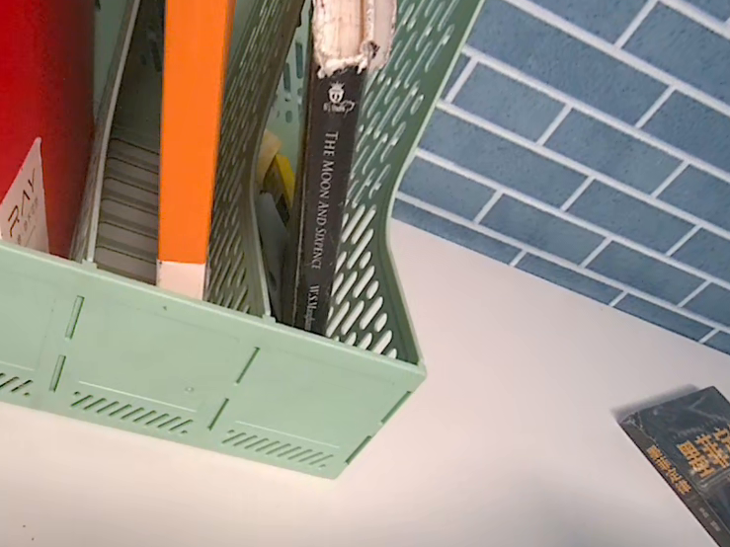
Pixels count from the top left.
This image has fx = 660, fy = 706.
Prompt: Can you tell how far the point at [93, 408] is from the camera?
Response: Depth: 29.4 centimetres.

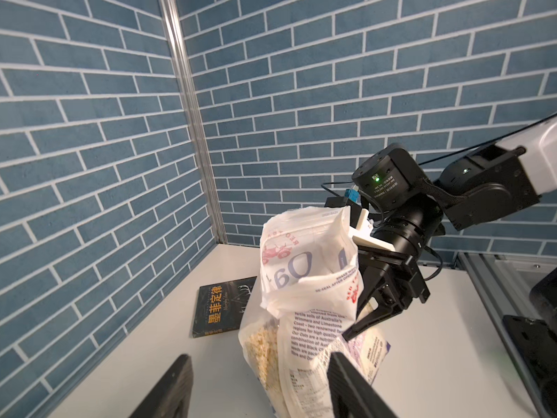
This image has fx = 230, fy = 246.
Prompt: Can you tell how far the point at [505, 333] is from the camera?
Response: Depth: 43.6 centimetres.

